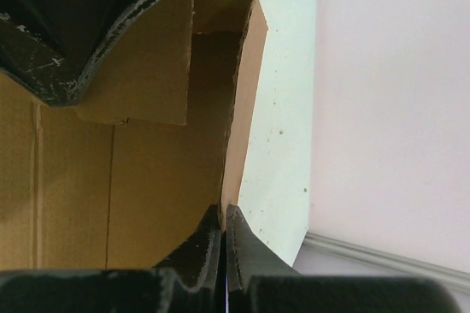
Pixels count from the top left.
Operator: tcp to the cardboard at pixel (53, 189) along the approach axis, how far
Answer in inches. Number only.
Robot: 1.4
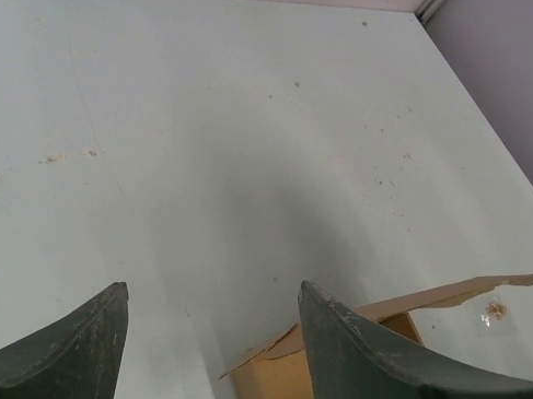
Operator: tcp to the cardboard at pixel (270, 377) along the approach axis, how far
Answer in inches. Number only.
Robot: 2.5
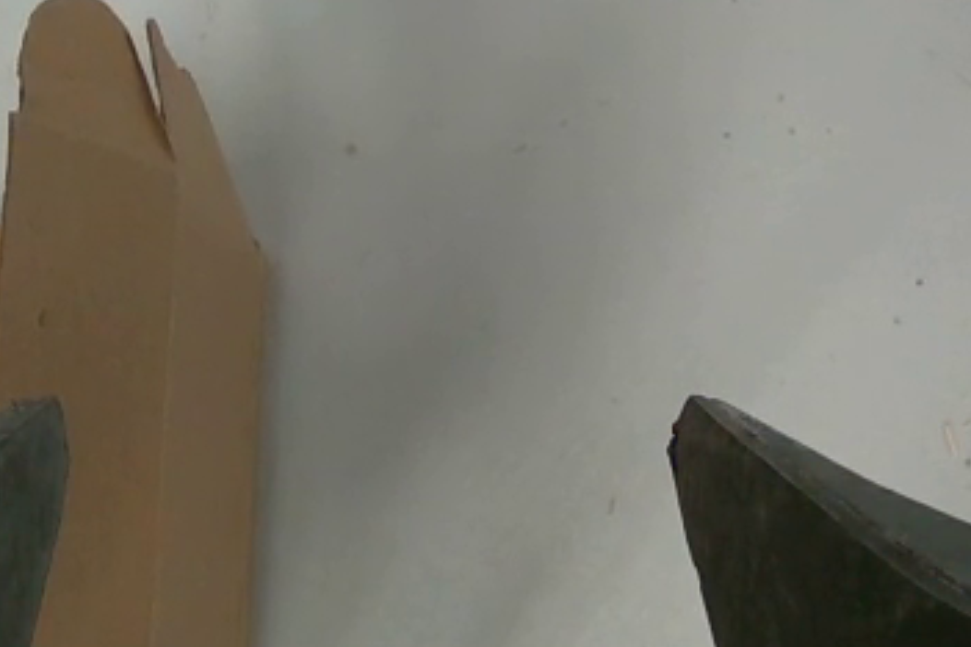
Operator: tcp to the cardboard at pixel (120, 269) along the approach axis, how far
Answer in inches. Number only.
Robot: 2.3
